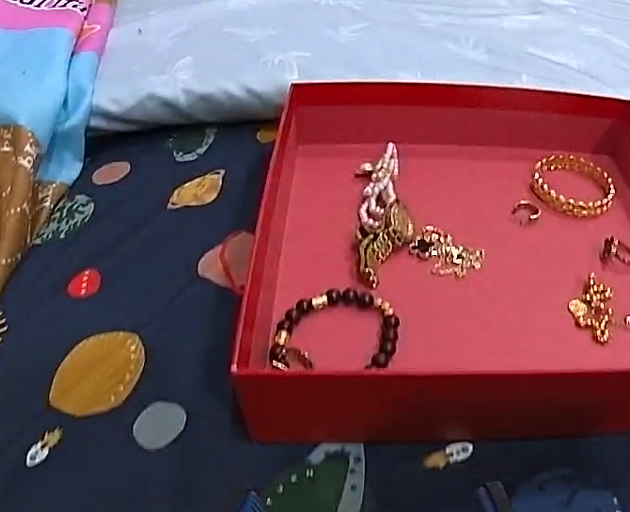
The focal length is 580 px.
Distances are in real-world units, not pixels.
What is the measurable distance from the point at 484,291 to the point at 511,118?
156 mm

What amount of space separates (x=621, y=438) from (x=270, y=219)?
7.67 inches

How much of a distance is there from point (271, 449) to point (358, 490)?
4.1 centimetres

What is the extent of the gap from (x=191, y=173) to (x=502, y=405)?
27.0 centimetres

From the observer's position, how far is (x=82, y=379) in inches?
10.39

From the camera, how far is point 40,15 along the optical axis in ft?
1.499

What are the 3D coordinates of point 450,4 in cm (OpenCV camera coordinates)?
(13.3, -26.4, 54.7)

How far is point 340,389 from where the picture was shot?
202 mm

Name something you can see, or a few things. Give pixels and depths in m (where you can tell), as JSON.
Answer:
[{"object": "beaded bracelet", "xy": [337, 329]}, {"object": "red tray", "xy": [515, 400], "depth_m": 0.203}, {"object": "planet-print bedspread", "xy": [139, 471], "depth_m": 0.224}]

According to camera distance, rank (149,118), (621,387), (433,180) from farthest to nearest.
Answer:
(149,118) > (433,180) > (621,387)

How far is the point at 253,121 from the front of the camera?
0.441 m

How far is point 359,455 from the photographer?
225mm

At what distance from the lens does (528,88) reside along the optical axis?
0.367 m

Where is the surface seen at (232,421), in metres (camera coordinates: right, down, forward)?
(-0.036, 0.071, 0.242)

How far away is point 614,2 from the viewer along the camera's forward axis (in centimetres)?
62.0

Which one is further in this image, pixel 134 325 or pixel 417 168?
pixel 417 168

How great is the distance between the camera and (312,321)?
0.919 feet

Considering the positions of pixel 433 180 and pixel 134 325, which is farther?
pixel 433 180
